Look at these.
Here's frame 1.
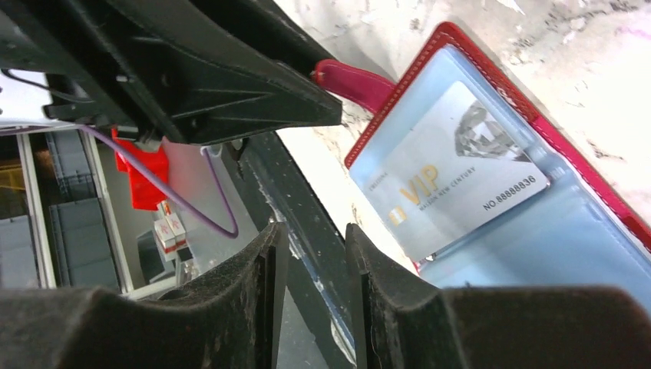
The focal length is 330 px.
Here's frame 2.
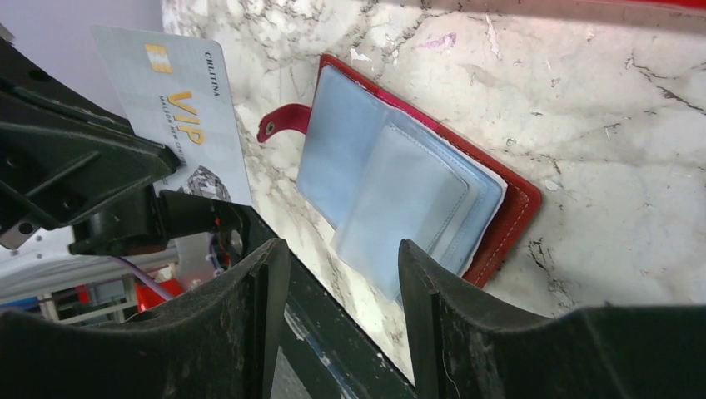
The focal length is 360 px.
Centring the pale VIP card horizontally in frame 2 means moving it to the right.
